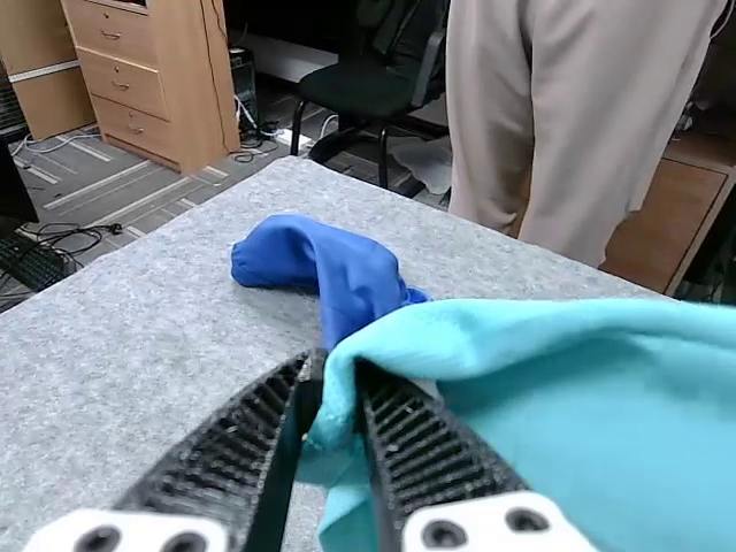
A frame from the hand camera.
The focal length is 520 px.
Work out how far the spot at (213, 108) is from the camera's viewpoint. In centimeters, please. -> 206.7
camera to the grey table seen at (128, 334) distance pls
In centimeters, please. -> 52.5
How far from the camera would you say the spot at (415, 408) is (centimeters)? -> 10.6
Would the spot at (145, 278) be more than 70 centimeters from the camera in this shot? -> No
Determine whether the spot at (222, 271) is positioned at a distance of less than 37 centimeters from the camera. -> No
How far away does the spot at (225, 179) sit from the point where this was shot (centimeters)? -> 200.7
